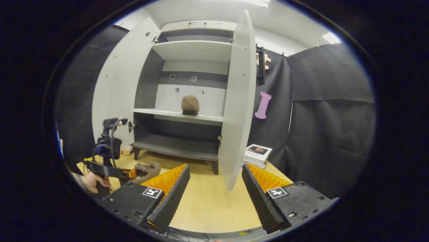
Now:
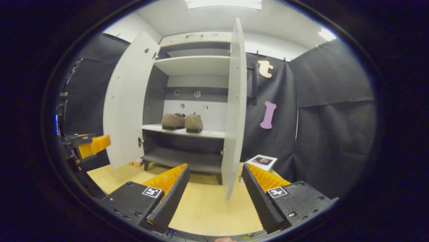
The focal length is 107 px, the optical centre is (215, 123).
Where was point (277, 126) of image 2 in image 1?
[271, 117]
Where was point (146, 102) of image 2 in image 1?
[140, 84]
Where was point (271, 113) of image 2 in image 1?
[266, 103]
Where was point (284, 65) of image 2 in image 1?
[282, 60]
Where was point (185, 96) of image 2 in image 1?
[180, 81]
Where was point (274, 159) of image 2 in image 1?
[270, 149]
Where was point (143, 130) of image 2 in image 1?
[135, 113]
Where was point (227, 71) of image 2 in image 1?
[227, 57]
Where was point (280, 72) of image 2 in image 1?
[277, 65]
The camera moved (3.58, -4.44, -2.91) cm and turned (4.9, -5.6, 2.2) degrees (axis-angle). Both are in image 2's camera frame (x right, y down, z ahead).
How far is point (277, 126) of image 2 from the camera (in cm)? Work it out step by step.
In image 1: (271, 117)
Lens distortion: too large to triangulate
Estimated depth: about 96.6 cm
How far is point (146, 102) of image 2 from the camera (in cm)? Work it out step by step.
In image 1: (140, 84)
Lens distortion: too large to triangulate
Estimated depth: about 53.6 cm
